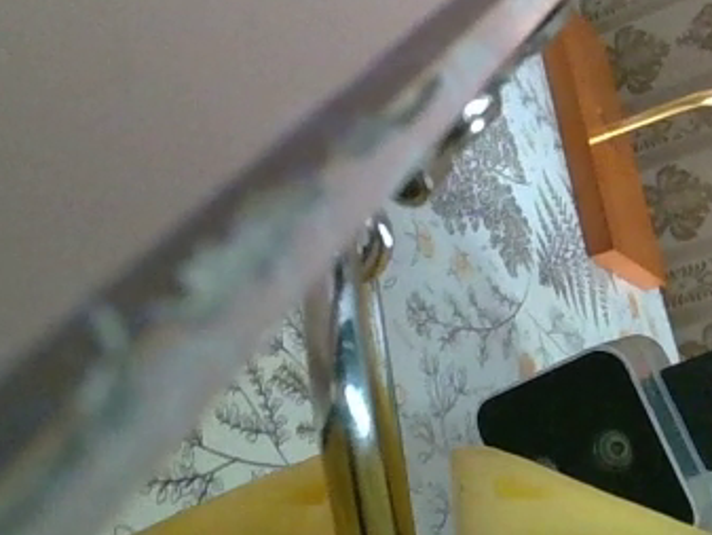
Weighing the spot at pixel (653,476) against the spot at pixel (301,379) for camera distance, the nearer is the spot at pixel (653,476).
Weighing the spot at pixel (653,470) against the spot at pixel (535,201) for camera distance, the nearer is the spot at pixel (653,470).
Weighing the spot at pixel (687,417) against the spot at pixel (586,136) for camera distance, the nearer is the spot at pixel (687,417).
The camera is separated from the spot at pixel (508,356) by 0.36 m.
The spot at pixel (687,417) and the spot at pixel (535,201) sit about 0.29 m from each other.
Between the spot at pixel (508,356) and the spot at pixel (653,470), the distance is 0.20 m.
